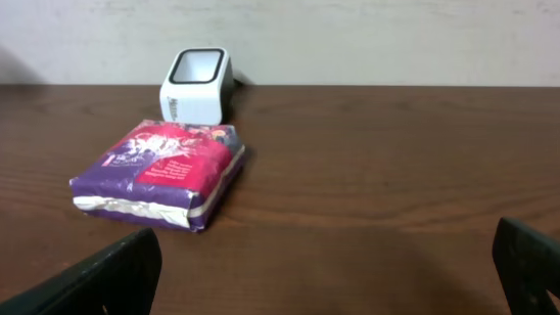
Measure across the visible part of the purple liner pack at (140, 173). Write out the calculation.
Physical size ≈ 13.5 cm
Opposite edges: (88, 169), (229, 180)
Size in the image = sqrt((229 - 88)^2 + (180 - 169)^2) = 141 px
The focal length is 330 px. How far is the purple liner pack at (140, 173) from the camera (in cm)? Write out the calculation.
Distance = focal length * physical size / size in the image = 330 * 13.5 / 141 = 31.6 cm
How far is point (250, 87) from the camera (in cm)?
61.1
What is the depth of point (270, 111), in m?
0.529
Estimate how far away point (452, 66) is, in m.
0.576
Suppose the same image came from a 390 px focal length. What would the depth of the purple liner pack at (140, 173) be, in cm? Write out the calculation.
Distance = focal length * physical size / size in the image = 390 * 13.5 / 141 = 37.3 cm
